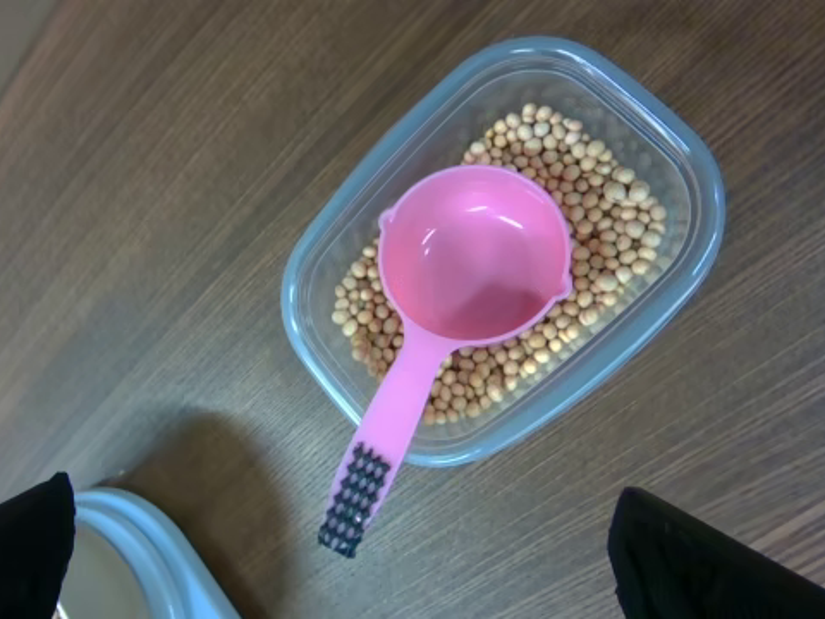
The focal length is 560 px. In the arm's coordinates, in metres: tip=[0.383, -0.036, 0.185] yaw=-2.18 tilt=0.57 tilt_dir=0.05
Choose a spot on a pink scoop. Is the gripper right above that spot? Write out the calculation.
Pink scoop: pixel (468, 267)
Where the gripper would land: (476, 396)
Error right in the image ~ -0.003 m
Error up in the image ~ 0.054 m
Image right, in the arm's axes = (cos(yaw), sin(yaw)) = (cos(-2.18), sin(-2.18)) = (-0.572, -0.820)
Image up, in the arm's axes = (-sin(yaw), cos(yaw)) = (0.820, -0.572)
Move = error right * image right + error up * image up = -0.003 * (-0.572, -0.820) + 0.054 * (0.820, -0.572) = (0.046, -0.028) m
New position = tip + move = (0.383, -0.036) + (0.046, -0.028) = (0.429, -0.064) m
Distance to move = sqrt(0.046**2 + (-0.028)**2) = 0.054 m
Lined up (within 0.02 m)? 0.054 >= 0.02, so no
